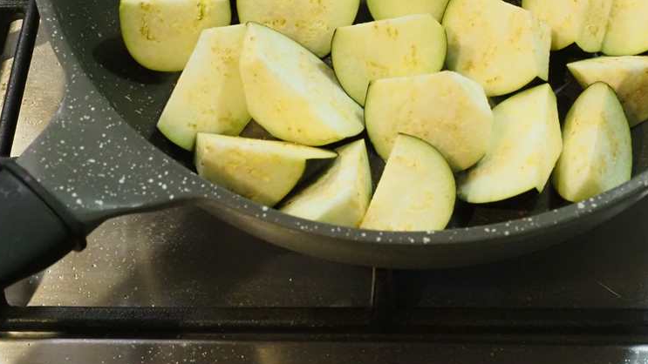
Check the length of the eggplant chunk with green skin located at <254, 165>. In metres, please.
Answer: 0.052 m
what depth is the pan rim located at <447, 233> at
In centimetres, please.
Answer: 43.5 cm
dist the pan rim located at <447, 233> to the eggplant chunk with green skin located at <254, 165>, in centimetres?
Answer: 9.2 cm
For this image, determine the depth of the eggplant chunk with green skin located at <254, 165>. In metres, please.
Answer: 0.491 m
